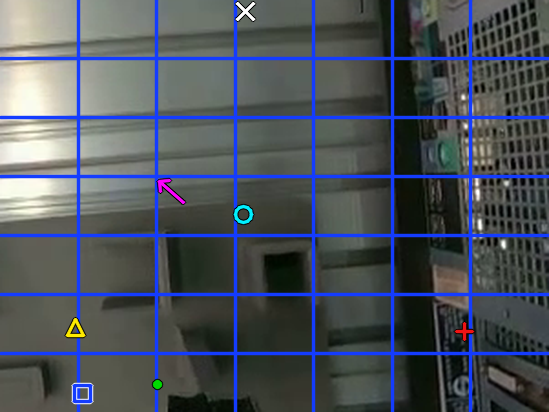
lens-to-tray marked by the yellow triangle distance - 0.357 m
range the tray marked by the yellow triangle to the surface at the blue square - 0.033 m
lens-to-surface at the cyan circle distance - 0.370 m
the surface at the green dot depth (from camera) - 0.364 m
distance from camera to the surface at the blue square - 0.358 m
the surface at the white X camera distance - 0.374 m
